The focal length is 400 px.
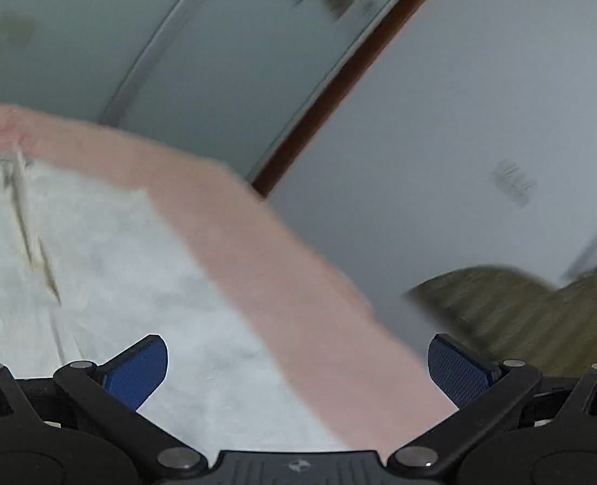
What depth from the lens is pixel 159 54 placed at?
890 mm

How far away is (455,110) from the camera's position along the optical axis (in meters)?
1.37

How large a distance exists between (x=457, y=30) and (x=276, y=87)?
0.78 m

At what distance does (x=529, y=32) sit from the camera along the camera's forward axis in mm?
1225

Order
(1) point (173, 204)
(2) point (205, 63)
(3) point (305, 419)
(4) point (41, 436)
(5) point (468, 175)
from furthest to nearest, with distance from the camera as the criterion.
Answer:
(5) point (468, 175) → (2) point (205, 63) → (1) point (173, 204) → (3) point (305, 419) → (4) point (41, 436)

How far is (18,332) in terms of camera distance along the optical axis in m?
0.23

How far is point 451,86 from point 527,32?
1.336 ft

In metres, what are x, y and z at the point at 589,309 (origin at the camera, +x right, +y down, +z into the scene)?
(0.973, 0.223, 1.088)

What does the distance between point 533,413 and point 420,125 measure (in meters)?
1.50

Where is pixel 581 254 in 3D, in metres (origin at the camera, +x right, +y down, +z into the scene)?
(0.976, 0.040, 1.152)

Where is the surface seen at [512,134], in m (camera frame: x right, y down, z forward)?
(0.770, -0.393, 1.280)

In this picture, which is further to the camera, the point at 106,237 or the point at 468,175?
the point at 468,175

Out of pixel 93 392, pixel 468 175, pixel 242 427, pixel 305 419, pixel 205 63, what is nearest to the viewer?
pixel 93 392

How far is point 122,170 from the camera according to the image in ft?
1.68

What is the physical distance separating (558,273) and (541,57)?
811 millimetres

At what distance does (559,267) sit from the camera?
118.2 cm

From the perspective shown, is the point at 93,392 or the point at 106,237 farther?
the point at 106,237

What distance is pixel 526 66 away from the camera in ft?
4.08

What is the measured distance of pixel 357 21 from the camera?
4.274ft

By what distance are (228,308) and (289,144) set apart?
1.24 metres

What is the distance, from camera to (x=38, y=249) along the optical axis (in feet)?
0.99

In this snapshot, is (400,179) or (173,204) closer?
(173,204)

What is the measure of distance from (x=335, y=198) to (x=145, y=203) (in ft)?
3.72
